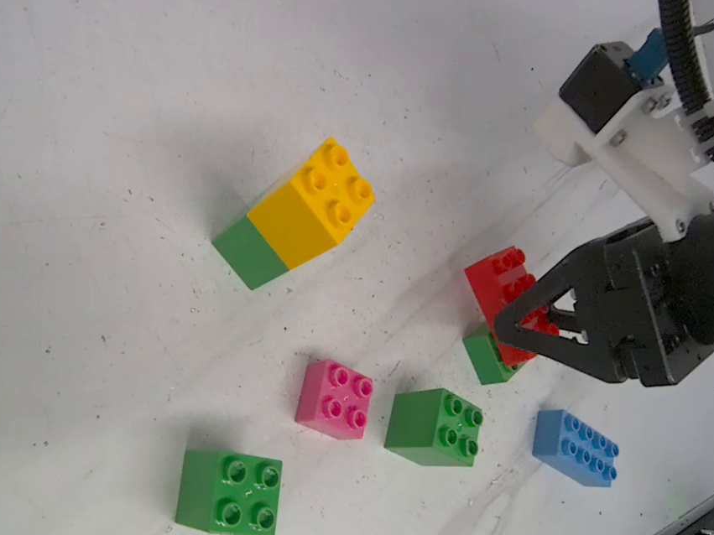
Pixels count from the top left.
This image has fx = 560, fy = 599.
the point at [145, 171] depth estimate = 10.6 in
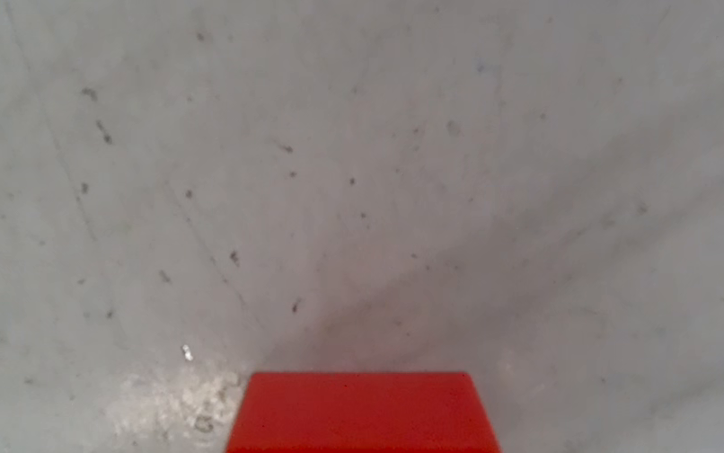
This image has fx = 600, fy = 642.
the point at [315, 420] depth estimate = 3.0 in
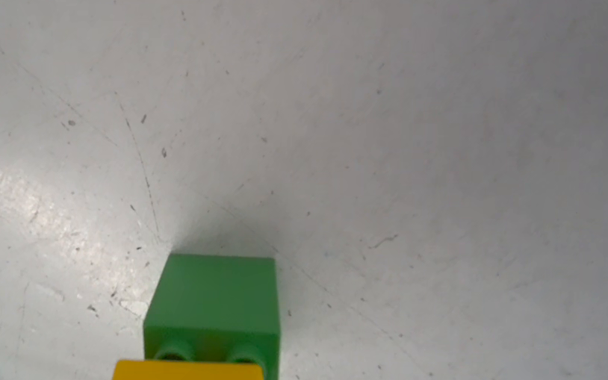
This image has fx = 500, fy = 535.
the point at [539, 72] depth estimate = 5.6 in
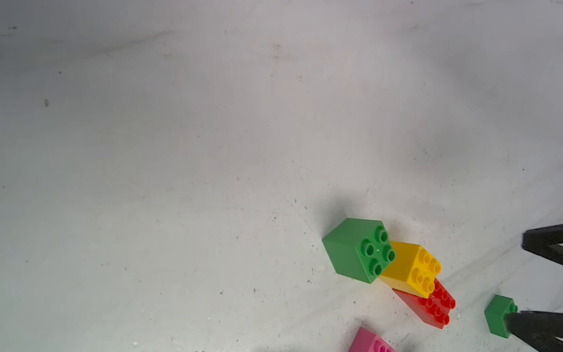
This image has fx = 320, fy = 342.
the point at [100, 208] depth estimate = 6.9 in
